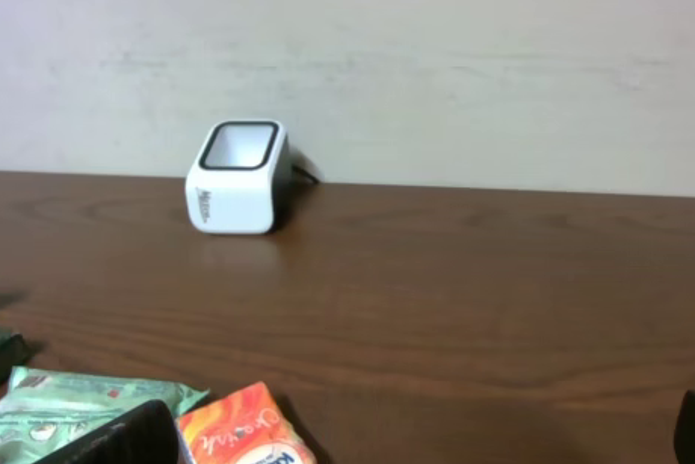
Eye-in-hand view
Advancing 300 millimeters: do the gripper fingertips stop short of the mint-green pouch?
no

Quick question: does the mint-green pouch need to move left to line up with the motionless gripper?
no

